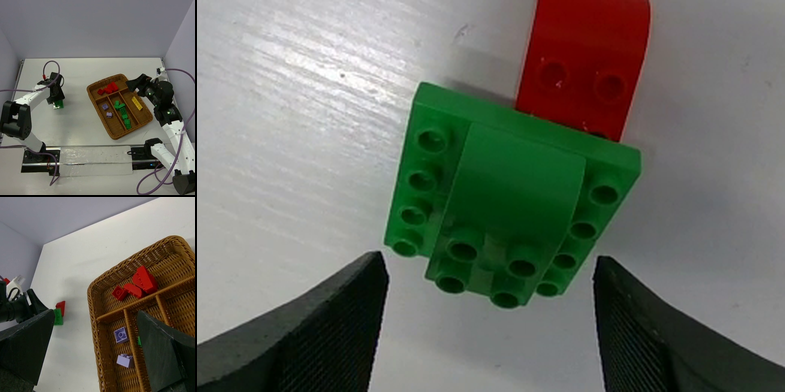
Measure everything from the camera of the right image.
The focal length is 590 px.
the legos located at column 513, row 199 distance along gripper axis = 1 centimetre.
